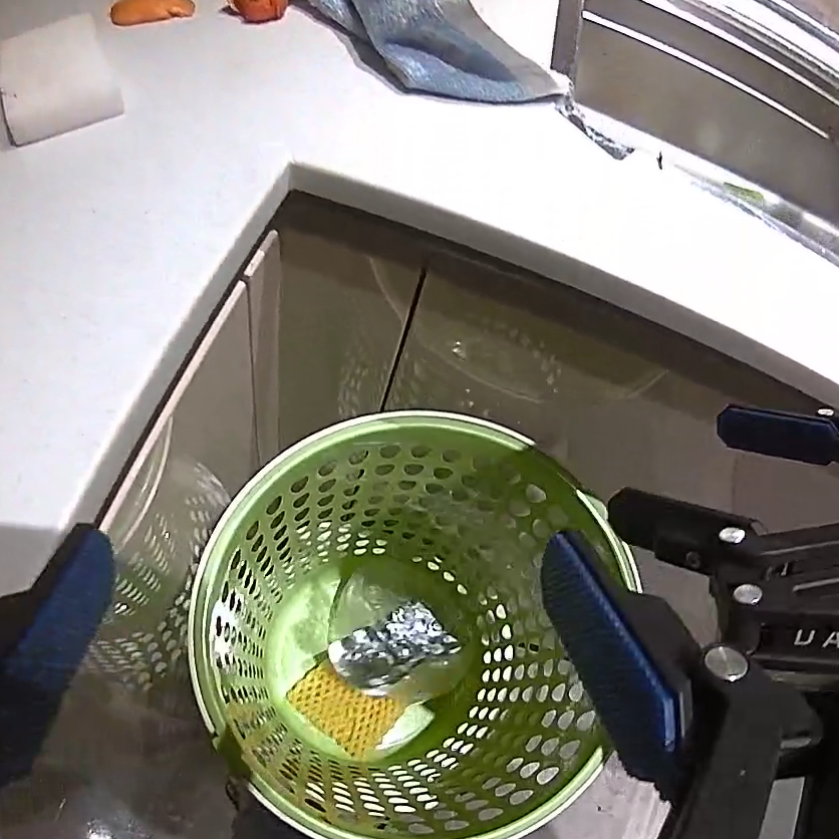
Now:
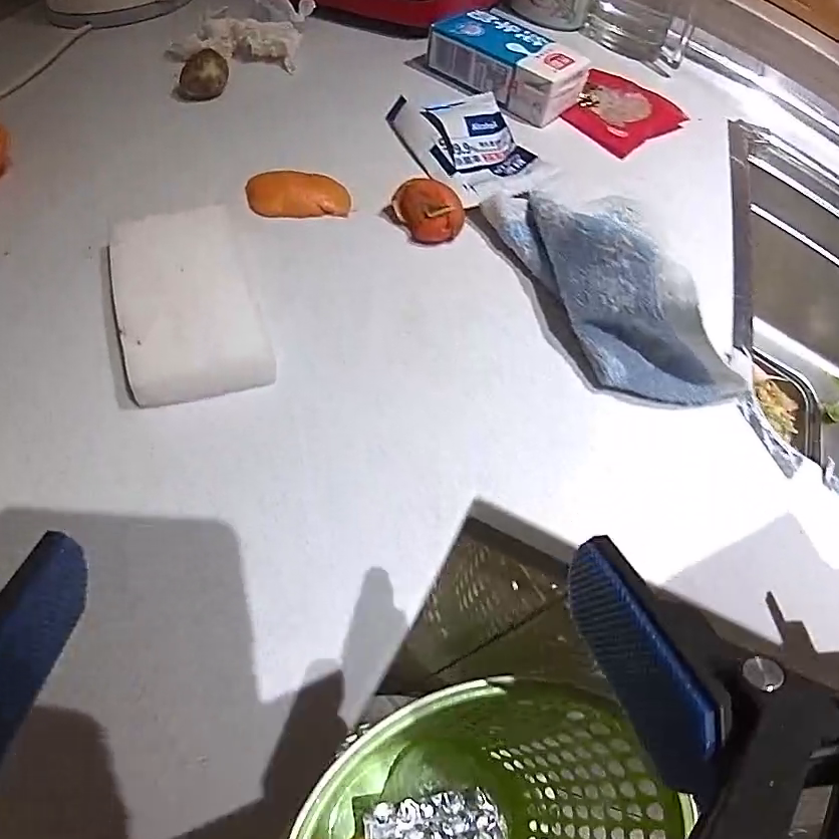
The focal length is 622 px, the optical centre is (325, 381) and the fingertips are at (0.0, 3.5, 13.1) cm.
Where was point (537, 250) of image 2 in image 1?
[348, 10]
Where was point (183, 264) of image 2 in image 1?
[52, 50]
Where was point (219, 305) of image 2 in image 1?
[79, 69]
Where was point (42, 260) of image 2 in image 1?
out of view
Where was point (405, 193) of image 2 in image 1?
out of view
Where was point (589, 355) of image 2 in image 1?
[394, 68]
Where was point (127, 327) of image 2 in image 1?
[6, 89]
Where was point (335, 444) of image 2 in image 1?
[171, 141]
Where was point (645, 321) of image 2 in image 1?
[431, 25]
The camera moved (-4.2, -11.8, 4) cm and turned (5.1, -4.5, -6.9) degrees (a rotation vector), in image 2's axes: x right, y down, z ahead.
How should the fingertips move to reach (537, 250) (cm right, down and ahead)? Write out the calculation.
Match in image 1: (348, 10)
Lens distortion: too large to triangulate
Depth by eye ~ 29.4 cm
Right of the camera ~ 10.6 cm
Down from the camera ~ -6.6 cm
From the fingertips = (right, down, depth) - fingertips = (10.6, -6.6, 29.4) - (0.0, 3.5, 13.1) = (10.6, -10.1, 16.3) cm
Between the fingers? no
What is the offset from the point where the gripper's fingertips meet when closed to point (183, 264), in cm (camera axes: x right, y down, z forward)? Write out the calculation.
Match in image 1: (52, 50)
Lens distortion: too large to triangulate
Depth by eye ~ 26.6 cm
Right of the camera ~ -6.3 cm
Down from the camera ~ -5.2 cm
From the fingertips = (right, down, depth) - fingertips = (-6.3, -5.2, 26.6) - (0.0, 3.5, 13.1) = (-6.3, -8.7, 13.5) cm
Between the fingers? no
